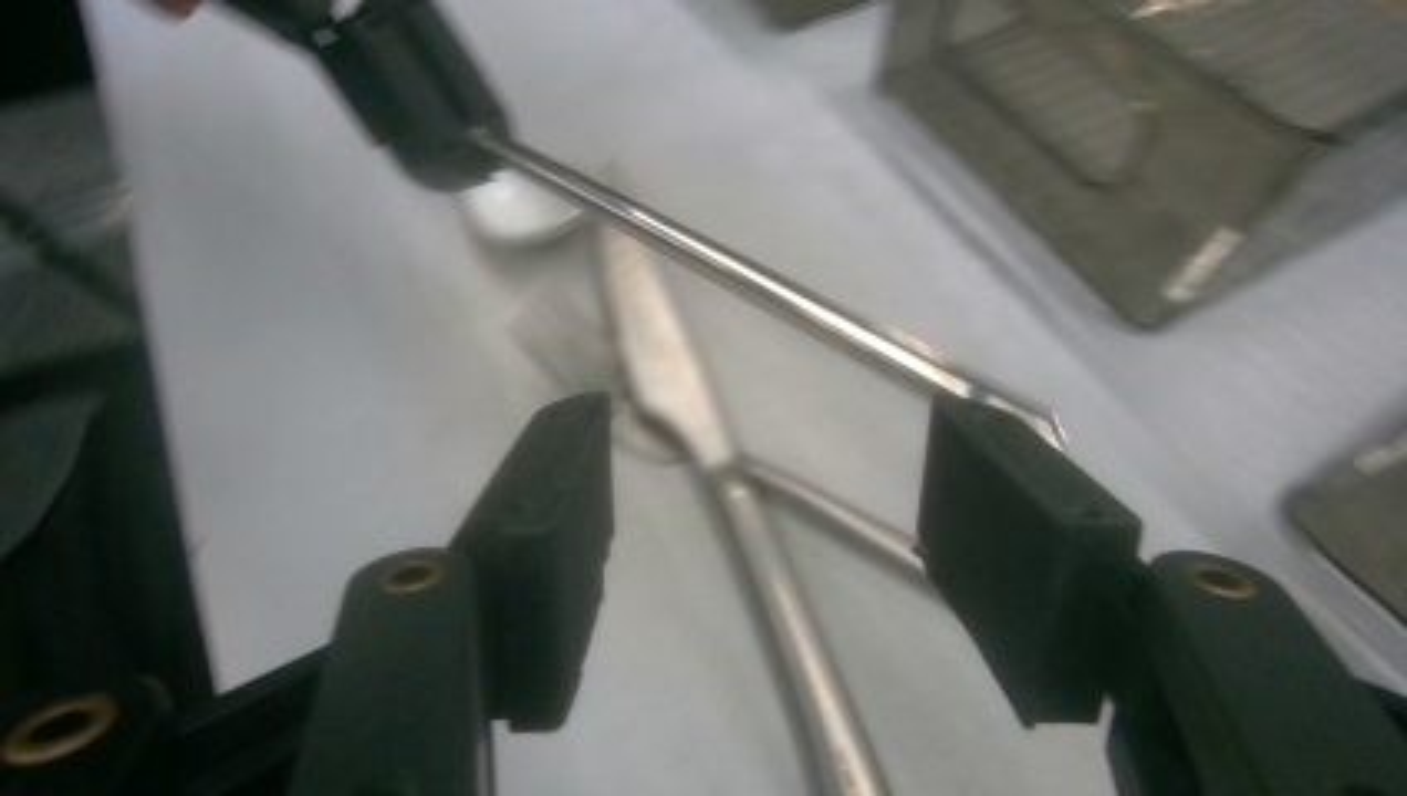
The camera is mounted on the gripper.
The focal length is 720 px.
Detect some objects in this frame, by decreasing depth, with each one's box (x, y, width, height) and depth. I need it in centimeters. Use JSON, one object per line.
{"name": "silver fork", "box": [508, 282, 428, 312], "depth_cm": 23.1}
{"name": "silver butter knife", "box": [597, 226, 292, 570], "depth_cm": 21.9}
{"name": "metal mesh basket", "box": [883, 0, 524, 325], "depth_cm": 19.0}

